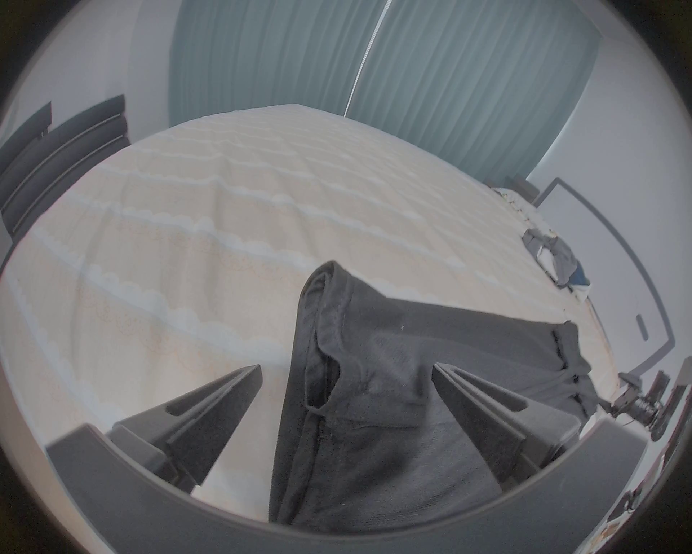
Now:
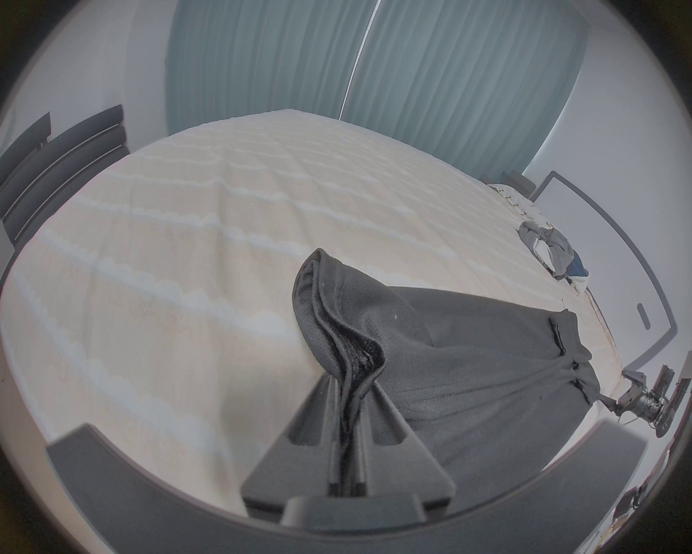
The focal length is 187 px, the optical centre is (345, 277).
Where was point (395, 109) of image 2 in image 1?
[401, 109]
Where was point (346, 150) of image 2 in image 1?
[352, 148]
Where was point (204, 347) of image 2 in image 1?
[196, 374]
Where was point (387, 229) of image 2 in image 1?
[396, 238]
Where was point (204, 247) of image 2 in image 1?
[196, 256]
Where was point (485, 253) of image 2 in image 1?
[493, 263]
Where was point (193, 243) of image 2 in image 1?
[185, 251]
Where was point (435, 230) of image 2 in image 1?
[445, 239]
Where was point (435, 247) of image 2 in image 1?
[445, 258]
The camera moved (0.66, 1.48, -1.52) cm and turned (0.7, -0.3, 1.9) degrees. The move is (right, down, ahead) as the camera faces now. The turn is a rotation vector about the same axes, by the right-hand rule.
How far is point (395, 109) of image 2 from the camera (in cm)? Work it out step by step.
In image 1: (401, 109)
Lens distortion: too large to triangulate
Estimated depth ≈ 103.9 cm
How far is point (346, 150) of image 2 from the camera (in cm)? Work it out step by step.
In image 1: (352, 148)
Lens distortion: too large to triangulate
Estimated depth ≈ 42.7 cm
